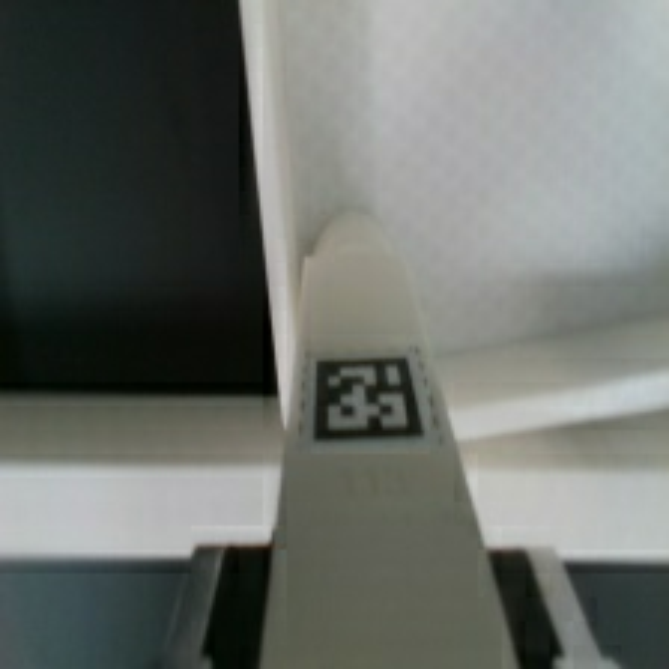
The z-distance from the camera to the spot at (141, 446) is 166 mm.
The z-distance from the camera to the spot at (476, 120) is 162 mm.
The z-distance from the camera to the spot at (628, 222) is 169 mm.
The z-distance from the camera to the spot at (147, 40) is 159 mm.
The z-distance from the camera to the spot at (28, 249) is 173 mm.
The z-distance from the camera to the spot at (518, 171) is 166 mm.
